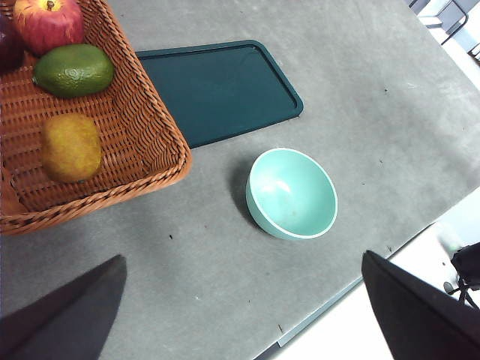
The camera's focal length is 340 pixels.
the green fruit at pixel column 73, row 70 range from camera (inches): 14.3
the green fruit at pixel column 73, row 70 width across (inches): 2.2
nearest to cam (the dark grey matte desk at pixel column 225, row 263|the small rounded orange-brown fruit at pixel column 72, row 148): small rounded orange-brown fruit
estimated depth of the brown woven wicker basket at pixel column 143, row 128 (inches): 15.4
